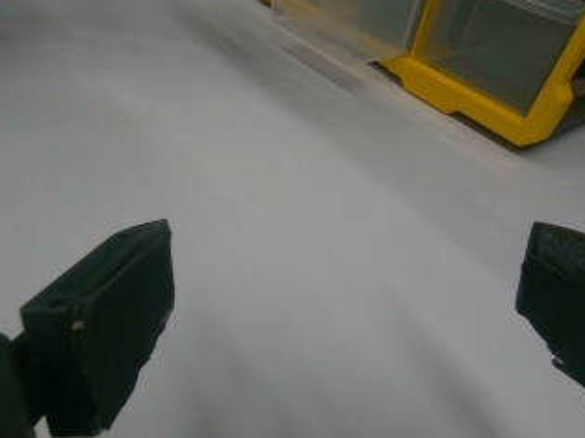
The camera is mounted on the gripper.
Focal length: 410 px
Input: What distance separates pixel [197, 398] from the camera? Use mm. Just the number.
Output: 144
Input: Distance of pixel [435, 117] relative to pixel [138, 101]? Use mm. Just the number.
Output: 234
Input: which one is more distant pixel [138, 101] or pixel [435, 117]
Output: pixel [435, 117]
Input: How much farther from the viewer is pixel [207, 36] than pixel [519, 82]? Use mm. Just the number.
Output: 105
